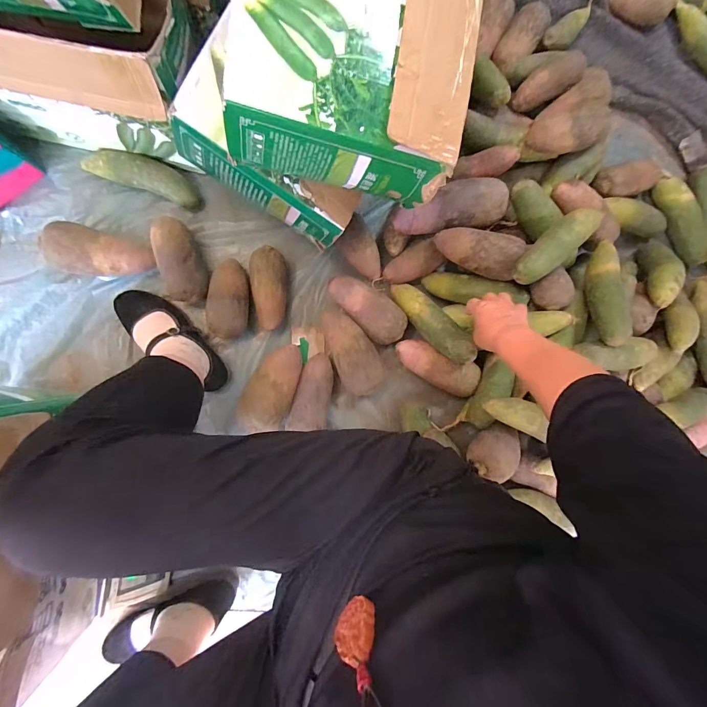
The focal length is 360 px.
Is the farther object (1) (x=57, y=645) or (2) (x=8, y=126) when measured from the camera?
(2) (x=8, y=126)

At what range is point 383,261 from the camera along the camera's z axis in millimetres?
746

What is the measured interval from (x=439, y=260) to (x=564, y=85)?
396 mm

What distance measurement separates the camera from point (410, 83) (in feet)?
1.262

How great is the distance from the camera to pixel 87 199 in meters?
0.682

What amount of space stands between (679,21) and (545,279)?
72.7cm

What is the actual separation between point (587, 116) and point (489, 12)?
0.996 ft

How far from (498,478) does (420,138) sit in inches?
19.71

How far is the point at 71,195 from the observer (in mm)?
676

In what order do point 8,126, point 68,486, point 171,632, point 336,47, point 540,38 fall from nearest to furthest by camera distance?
point 68,486, point 336,47, point 171,632, point 8,126, point 540,38

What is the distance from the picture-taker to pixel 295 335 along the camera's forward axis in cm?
71.4

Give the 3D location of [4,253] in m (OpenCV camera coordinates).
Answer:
(-0.637, -0.183, 0.663)

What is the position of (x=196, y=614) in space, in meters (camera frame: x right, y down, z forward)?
(-0.260, 0.431, 0.600)

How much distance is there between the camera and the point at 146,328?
2.025 ft

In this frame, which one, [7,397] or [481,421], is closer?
[7,397]

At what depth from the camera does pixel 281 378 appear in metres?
0.640

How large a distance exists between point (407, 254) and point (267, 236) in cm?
27.7

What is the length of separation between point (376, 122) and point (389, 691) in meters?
0.475

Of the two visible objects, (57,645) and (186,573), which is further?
(186,573)

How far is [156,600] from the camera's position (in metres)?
0.657

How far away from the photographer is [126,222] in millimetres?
691

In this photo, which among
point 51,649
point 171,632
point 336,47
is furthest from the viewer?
point 171,632

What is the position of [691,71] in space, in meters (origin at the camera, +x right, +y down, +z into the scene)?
(0.735, -0.614, 0.789)
